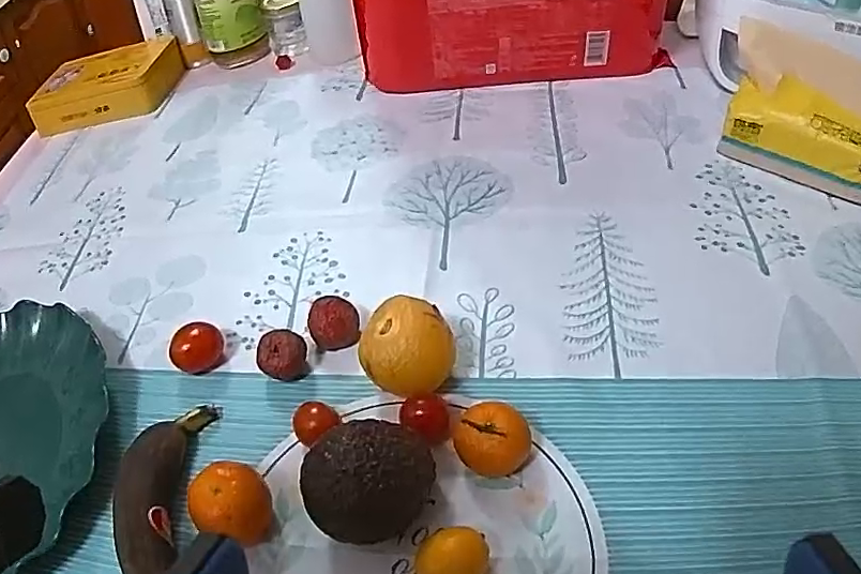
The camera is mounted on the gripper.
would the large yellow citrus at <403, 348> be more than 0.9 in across Yes.
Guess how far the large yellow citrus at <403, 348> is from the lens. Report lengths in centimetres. 34.3
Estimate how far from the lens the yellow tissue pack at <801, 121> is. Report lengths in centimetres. 45.9
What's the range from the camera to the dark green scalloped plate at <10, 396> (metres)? 0.369
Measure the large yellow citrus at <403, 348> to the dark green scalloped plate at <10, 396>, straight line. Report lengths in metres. 0.308
